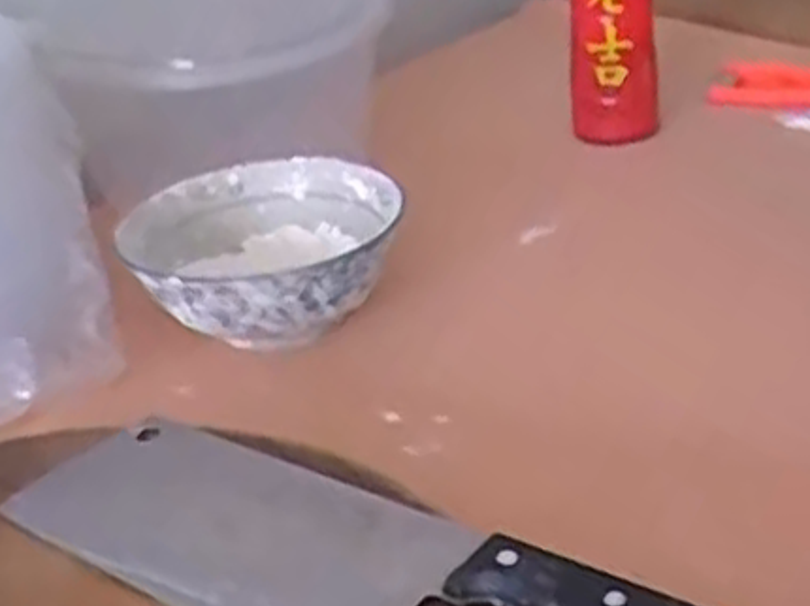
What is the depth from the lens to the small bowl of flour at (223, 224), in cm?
65.0
